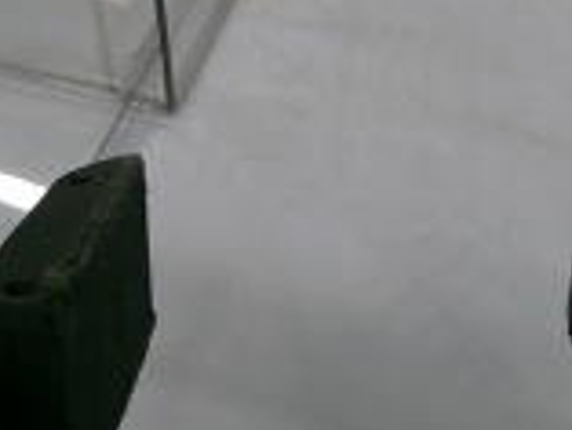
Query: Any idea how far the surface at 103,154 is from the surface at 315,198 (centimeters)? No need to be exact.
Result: about 4 cm
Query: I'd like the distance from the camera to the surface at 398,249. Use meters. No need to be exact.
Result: about 0.15 m
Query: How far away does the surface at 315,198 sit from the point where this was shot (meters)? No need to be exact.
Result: about 0.16 m
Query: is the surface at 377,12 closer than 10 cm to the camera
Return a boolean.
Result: false
